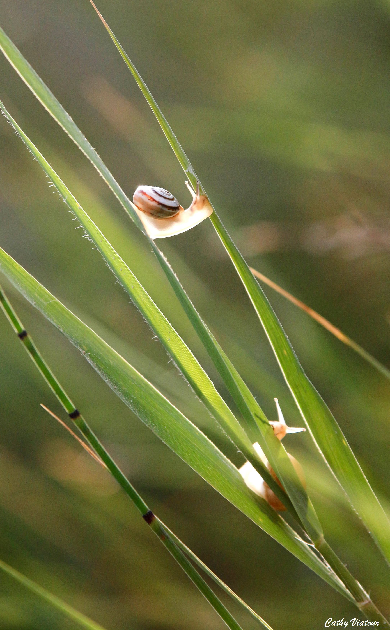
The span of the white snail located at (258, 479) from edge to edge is 1.1 centimetres.
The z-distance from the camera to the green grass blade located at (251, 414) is 8.4 centimetres.
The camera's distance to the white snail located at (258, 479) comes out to 9.6 centimetres.
